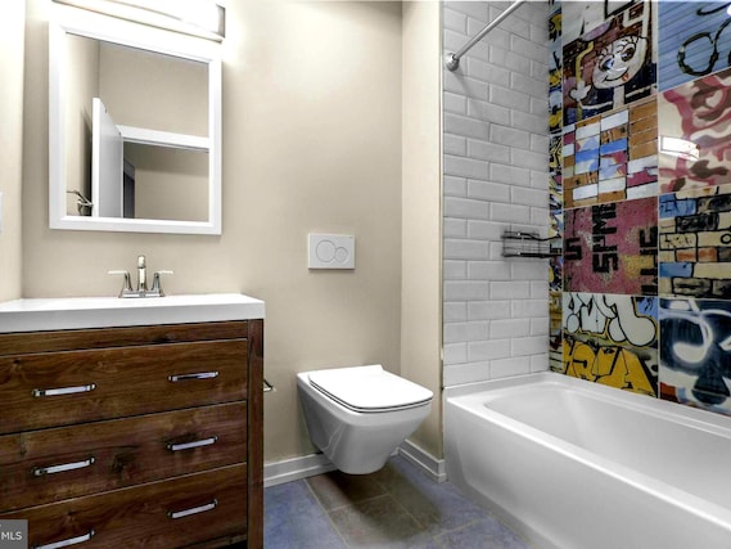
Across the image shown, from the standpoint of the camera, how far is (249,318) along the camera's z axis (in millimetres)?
1324

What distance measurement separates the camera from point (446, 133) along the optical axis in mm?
1903

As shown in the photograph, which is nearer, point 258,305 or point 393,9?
point 258,305

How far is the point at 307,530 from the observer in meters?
1.51

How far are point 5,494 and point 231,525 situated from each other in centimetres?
64

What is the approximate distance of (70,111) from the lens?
1.47 meters

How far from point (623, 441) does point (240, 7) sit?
8.43 ft

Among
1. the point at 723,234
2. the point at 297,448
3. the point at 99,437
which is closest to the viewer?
the point at 99,437

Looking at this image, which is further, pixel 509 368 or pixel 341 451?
pixel 509 368

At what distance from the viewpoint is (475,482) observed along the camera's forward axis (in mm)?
1717

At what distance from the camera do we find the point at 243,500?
1308 millimetres

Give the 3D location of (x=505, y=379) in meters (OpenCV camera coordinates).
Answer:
(0.72, 0.55, 2.09)

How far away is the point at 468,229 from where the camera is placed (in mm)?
1970

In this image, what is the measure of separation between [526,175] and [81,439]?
221 centimetres

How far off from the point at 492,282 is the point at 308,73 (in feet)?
4.52

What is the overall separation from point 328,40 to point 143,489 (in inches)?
80.2

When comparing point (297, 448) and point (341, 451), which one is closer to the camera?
point (341, 451)

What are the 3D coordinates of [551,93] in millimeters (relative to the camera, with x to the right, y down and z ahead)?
(1025, -1001, 2234)

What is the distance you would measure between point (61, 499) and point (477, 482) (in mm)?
1492

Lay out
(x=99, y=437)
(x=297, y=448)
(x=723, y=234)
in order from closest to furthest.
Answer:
(x=99, y=437) < (x=723, y=234) < (x=297, y=448)

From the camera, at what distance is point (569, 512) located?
1.32 metres

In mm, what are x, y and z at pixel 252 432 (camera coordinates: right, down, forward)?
(-383, 532, 1320)

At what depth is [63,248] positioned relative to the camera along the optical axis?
4.81ft
